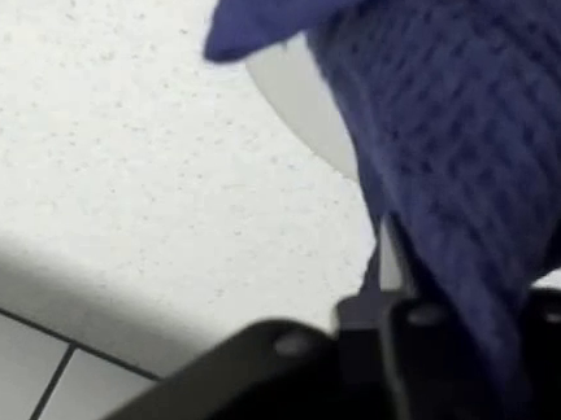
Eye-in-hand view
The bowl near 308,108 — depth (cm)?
34.2 cm
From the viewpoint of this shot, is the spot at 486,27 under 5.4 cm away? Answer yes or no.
no
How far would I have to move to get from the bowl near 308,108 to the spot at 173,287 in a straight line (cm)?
25.8 cm
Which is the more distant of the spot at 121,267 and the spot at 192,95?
the spot at 121,267
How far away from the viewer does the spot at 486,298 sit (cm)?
11.6 cm
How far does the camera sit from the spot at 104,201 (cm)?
54.3 cm
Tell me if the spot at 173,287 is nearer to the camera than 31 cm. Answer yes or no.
no
